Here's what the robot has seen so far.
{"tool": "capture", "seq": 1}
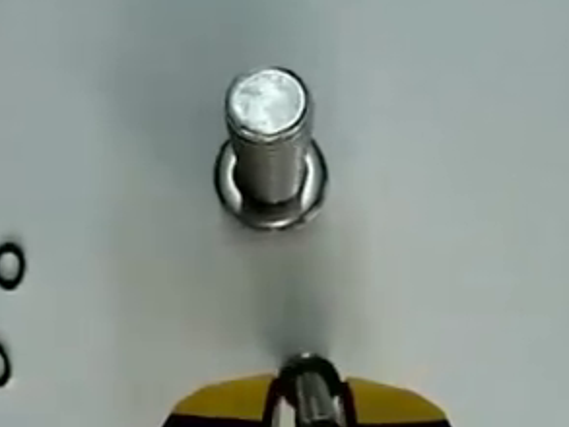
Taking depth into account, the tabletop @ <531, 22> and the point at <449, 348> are 6.6 in apart.
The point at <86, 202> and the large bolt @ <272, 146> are 3.8 in apart.
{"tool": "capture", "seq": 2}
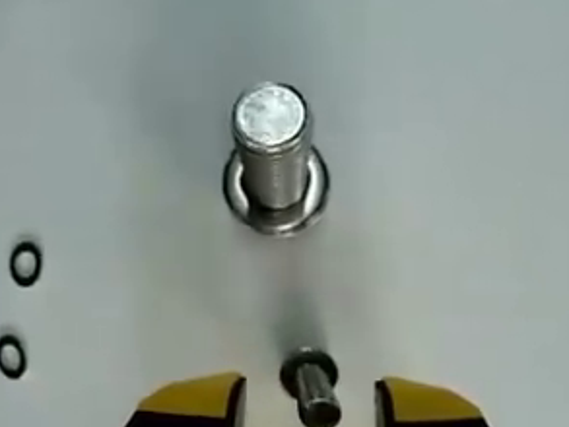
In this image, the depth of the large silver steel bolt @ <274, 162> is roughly 3.8 in.
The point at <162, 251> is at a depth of 6.0 in.
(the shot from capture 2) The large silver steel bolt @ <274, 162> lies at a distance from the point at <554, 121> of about 6.0 in.
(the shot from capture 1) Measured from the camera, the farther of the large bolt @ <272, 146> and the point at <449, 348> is the point at <449, 348>.
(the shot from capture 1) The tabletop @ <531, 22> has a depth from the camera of 6.7 in.
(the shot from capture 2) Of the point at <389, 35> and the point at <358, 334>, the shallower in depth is the point at <358, 334>.
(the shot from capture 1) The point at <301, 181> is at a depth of 4.9 in.
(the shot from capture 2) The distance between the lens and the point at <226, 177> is 5.7 in.
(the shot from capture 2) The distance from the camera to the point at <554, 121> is 6.5 in.
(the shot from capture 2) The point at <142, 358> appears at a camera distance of 5.7 in.
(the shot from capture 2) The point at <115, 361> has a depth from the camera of 5.6 in.
